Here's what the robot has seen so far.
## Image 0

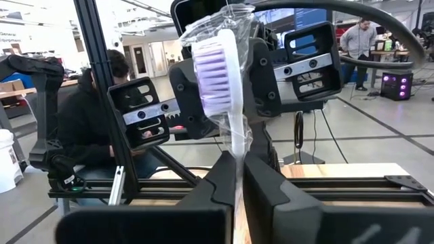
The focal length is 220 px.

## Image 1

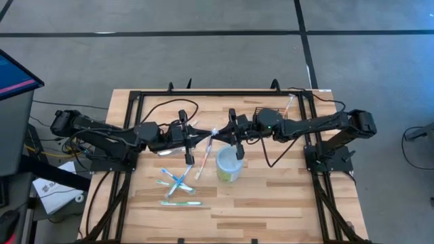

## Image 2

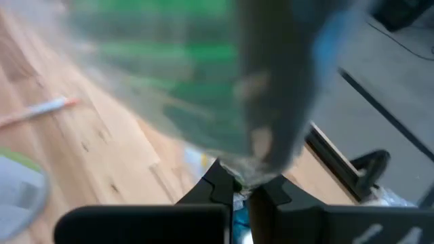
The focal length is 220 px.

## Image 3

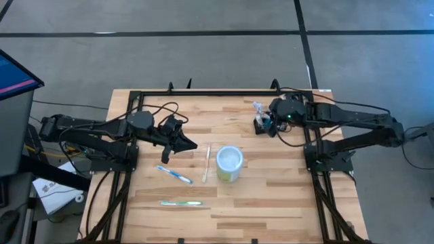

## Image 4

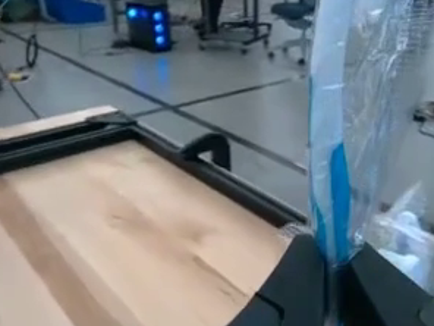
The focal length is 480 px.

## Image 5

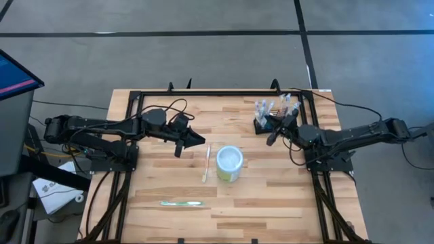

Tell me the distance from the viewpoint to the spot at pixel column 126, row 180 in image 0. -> 0.62 metres
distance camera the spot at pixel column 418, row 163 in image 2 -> 1.50 metres
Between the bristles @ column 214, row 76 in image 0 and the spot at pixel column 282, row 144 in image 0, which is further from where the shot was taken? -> The spot at pixel column 282, row 144 in image 0
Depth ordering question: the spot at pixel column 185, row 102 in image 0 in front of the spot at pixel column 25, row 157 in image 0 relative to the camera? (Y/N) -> Y
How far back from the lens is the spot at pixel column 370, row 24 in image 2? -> 2.16 metres
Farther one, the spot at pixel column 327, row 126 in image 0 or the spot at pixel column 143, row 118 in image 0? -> The spot at pixel column 327, row 126 in image 0
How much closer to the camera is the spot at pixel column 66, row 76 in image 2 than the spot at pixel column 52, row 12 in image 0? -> 3.65 metres
